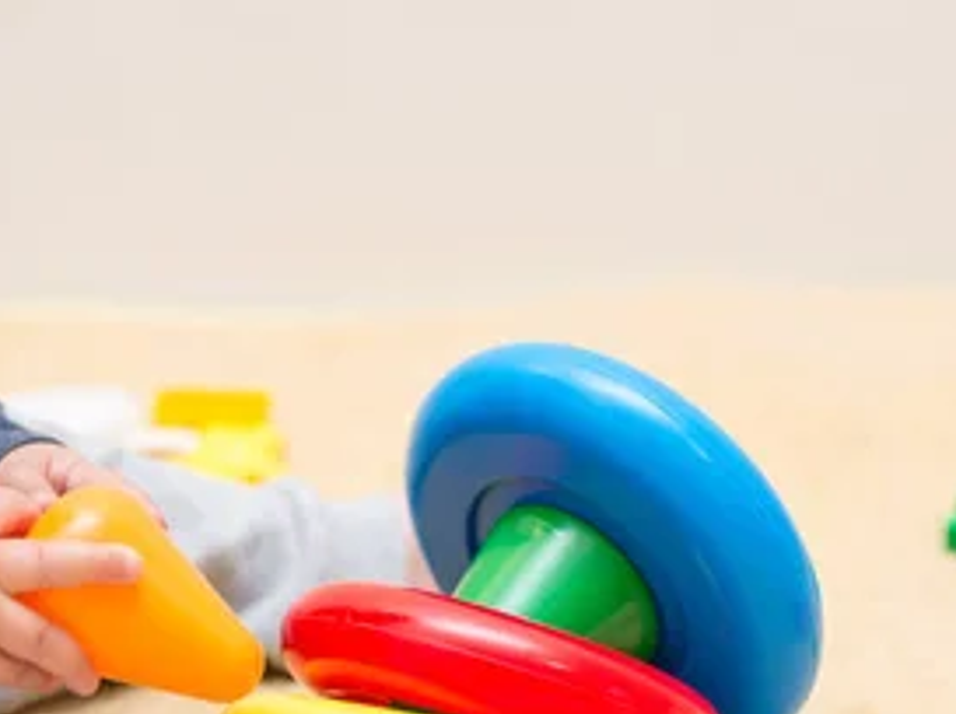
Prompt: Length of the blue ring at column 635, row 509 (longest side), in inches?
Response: 6.2 inches

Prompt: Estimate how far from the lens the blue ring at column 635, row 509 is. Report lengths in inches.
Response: 44.0 inches

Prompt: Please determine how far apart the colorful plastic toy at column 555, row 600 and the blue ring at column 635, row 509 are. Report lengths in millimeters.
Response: 43 millimeters

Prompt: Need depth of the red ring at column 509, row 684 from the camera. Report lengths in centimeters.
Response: 107.1 centimeters

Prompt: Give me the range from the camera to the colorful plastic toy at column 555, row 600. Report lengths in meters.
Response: 1.135 meters

